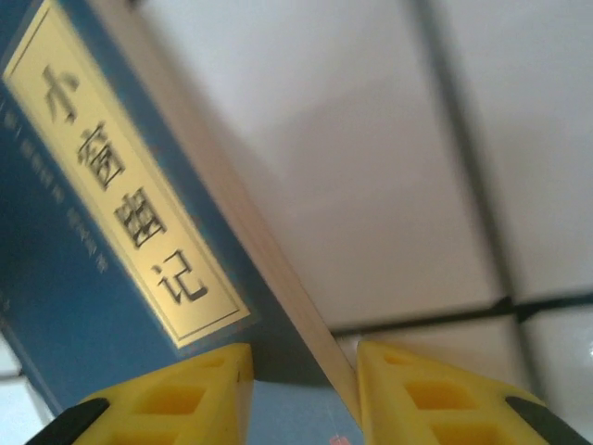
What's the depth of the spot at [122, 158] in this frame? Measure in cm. About 9.1 cm from the camera.
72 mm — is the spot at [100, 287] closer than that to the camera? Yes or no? no
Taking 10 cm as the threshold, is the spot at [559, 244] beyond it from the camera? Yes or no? no
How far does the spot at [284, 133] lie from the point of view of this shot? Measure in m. It's roughly 0.087 m from the lens.
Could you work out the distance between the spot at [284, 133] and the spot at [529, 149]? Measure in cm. roughly 5.1 cm
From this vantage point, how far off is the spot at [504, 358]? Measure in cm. Close to 8.0 cm.
